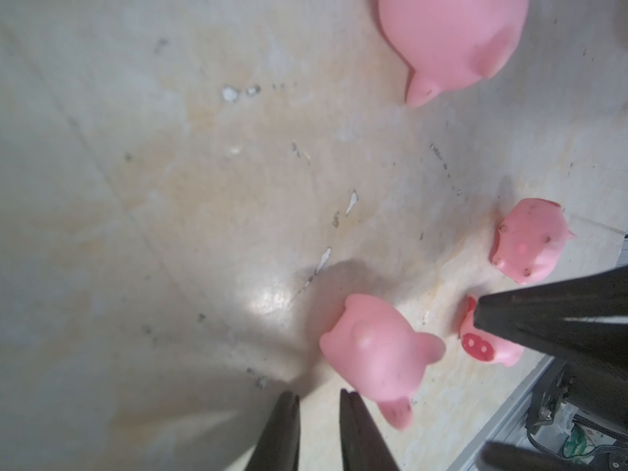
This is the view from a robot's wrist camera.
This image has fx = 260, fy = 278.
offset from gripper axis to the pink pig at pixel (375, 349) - 0.8 inches right, then 1.0 inches up.
